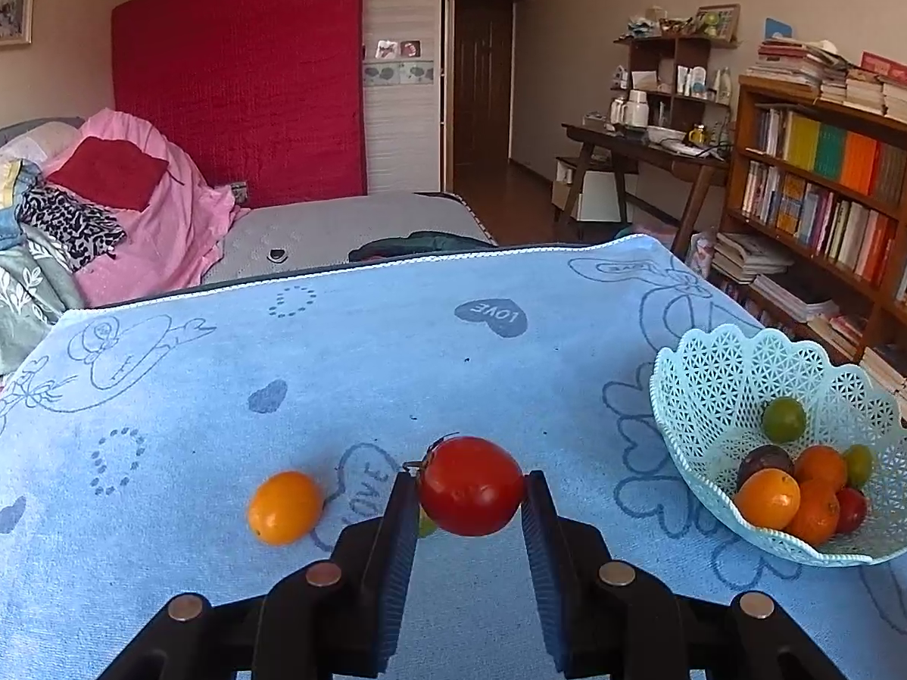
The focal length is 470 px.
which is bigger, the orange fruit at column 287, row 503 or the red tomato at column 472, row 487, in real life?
the orange fruit

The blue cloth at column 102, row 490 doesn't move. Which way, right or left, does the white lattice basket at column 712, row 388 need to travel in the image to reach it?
left

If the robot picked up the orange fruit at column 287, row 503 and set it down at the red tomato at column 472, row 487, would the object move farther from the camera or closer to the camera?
closer

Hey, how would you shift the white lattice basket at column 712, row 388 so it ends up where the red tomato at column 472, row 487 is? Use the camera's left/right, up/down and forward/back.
left 7.0 inches / down 0.5 inches / back 7.9 inches

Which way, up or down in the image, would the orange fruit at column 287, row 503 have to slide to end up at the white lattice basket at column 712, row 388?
up

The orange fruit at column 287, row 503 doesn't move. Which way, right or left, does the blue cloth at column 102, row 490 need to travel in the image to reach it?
right

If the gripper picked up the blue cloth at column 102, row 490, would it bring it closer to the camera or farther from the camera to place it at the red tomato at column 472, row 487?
closer

